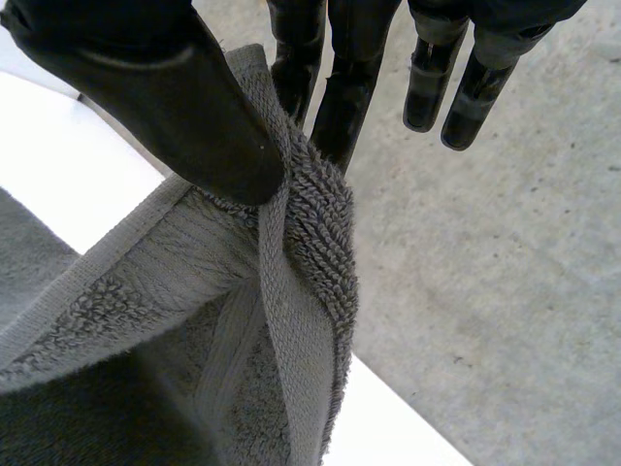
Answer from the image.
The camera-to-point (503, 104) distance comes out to 22.2 inches.
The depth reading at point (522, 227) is 21.5 inches.
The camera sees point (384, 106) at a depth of 24.9 inches.
